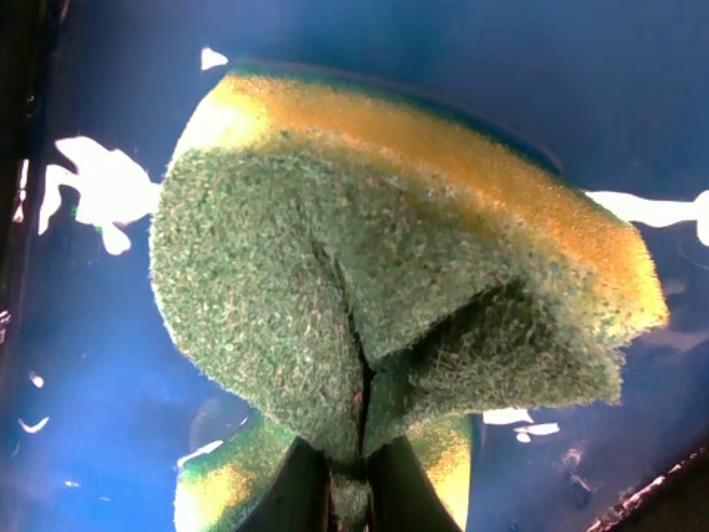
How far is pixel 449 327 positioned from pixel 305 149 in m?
0.04

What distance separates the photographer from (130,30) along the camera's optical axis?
7.1 cm

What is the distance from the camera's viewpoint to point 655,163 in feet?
0.27

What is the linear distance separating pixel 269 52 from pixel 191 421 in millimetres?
84

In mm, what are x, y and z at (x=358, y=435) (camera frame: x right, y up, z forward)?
(1, -28, 79)

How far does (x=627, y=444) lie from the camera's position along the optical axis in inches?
4.82

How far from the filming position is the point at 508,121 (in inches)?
3.09

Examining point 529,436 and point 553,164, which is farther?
point 529,436

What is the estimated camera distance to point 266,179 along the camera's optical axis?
70 mm

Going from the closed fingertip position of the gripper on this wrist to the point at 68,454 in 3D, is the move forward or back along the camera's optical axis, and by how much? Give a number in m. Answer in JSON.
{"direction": "forward", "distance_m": 0.024}

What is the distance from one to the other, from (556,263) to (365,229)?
0.03 metres

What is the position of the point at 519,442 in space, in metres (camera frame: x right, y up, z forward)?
(0.041, -0.044, 0.119)

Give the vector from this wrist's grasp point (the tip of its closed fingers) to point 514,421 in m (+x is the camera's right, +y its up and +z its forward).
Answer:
(0.040, -0.004, 0.020)

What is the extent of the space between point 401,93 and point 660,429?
4.26 inches

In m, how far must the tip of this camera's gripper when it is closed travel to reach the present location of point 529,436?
0.05

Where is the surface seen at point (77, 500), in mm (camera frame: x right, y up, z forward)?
(-76, -64, 130)

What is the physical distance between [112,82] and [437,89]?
50mm

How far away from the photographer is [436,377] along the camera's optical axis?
0.256 feet

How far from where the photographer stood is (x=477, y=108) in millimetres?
77

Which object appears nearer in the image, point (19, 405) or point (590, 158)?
point (590, 158)

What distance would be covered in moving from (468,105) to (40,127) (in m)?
0.07

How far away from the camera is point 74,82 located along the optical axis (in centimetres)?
7.3

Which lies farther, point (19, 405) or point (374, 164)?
point (19, 405)

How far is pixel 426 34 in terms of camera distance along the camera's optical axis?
0.07m

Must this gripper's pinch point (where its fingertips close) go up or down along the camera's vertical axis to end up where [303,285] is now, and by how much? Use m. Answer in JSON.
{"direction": "up", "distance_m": 0.031}
